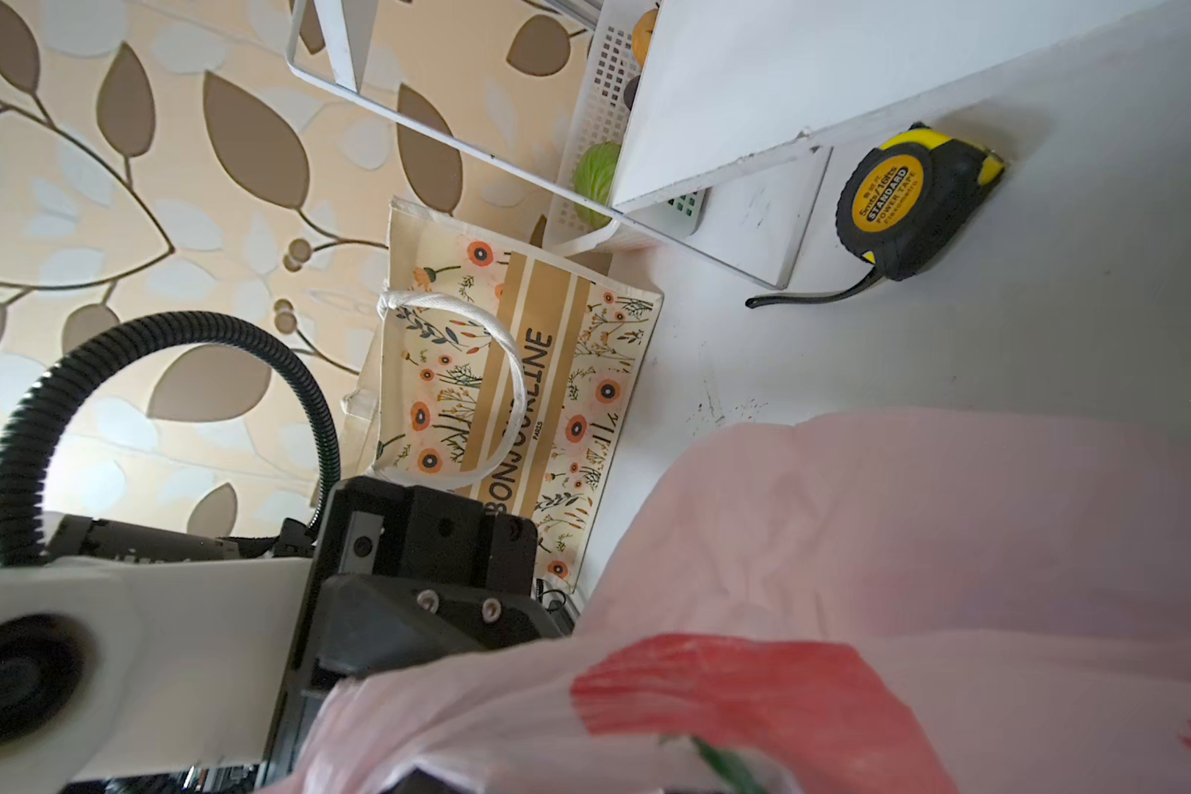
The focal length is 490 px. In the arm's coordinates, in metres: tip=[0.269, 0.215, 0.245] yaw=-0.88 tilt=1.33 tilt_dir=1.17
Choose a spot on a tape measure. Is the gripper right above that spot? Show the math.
Tape measure: pixel (926, 178)
Going straight down, the gripper lands at: (1114, 730)
Offset right in the image ~ 0.047 m, ignoring height (the point only appears left of the landing spot because of the viewpoint)
Offset up in the image ~ 0.245 m
Image right, in the arm's axes = (cos(yaw), sin(yaw)) = (cos(-0.88), sin(-0.88)) = (0.637, -0.771)
Image up, in the arm's axes = (-sin(yaw), cos(yaw)) = (0.771, 0.637)
Move = offset right * image right + offset up * image up = 0.047 * (0.637, -0.771) + 0.245 * (0.771, 0.637) = (0.219, 0.120) m
New position = tip + move = (0.269, 0.215) + (0.219, 0.120) = (0.488, 0.335) m
Length of the move = sqrt(0.219**2 + 0.120**2) = 0.250 m
Lined up (within 0.02 m)? 0.250 >= 0.02, so no
